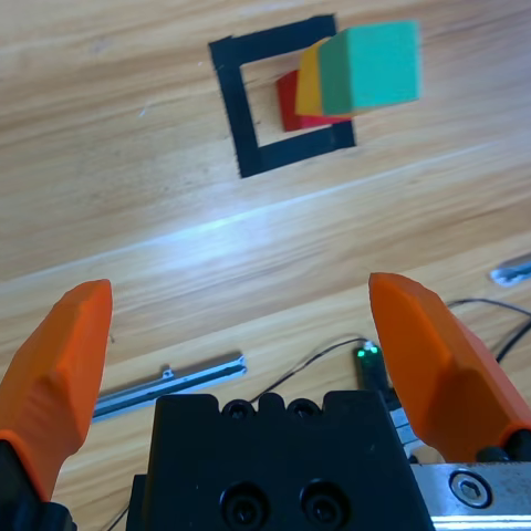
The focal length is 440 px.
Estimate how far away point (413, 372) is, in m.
0.108
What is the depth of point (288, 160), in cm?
35.0
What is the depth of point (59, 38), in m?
0.303
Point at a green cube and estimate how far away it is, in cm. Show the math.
Pixel: (368, 63)
Opposite edges: (320, 71), (420, 64)
Size in pixels = sqrt((420 - 320)^2 + (71 - 64)^2) = 100 px
True size ≈ 5.4 cm
Distance = focal length * true size / size in pixels = 440 * 5.4 / 100 = 23.8 cm
